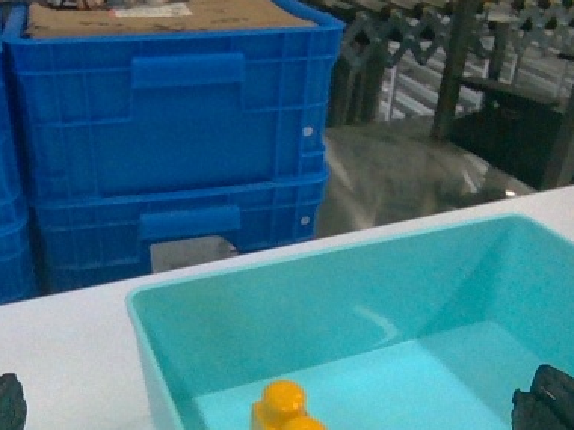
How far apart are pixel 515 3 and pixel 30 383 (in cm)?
189.6

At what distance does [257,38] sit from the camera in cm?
58.1

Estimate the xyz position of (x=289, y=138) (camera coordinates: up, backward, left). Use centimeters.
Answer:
(8.0, -64.5, -0.1)

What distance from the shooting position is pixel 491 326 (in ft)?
1.712

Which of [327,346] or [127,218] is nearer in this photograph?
[327,346]

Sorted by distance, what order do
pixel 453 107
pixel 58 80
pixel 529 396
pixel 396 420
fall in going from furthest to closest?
pixel 453 107
pixel 58 80
pixel 396 420
pixel 529 396

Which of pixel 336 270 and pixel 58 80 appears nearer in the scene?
pixel 336 270

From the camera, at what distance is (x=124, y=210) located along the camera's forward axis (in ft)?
1.994

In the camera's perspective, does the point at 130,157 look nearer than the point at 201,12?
Yes

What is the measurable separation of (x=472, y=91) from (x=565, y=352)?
1288 mm

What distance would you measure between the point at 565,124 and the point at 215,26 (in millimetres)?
896

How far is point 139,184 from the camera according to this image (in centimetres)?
60.8

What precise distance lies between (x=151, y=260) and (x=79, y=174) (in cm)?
12.6

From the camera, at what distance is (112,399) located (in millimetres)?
423

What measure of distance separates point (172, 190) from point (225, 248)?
0.297ft

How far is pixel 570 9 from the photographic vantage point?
2008 millimetres

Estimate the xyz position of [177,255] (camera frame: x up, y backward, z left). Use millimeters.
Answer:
(-45, -656, 119)

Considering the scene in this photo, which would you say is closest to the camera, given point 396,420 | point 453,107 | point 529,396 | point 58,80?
point 529,396

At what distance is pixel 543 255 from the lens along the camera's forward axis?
48.1 centimetres

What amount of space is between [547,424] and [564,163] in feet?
4.362

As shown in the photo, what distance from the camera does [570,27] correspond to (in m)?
2.043

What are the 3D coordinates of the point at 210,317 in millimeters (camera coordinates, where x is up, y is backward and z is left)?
(-69, -404, 51)

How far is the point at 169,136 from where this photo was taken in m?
0.596
